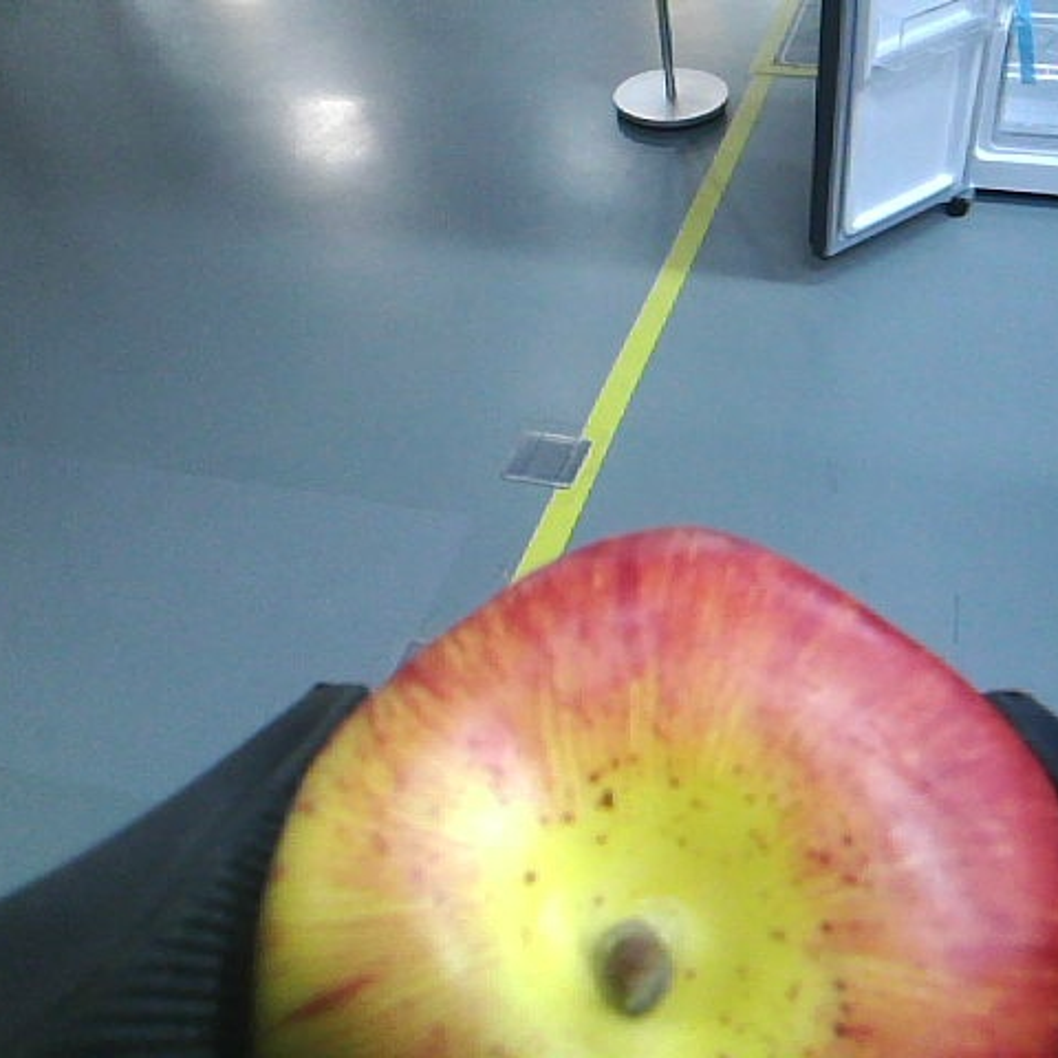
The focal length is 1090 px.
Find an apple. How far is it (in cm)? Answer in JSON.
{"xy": [675, 810], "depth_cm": 8.9}
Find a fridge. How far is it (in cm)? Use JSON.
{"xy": [946, 98], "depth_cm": 200.6}
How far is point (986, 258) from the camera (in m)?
2.10
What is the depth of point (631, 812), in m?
0.09
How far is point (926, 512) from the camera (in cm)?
162.7
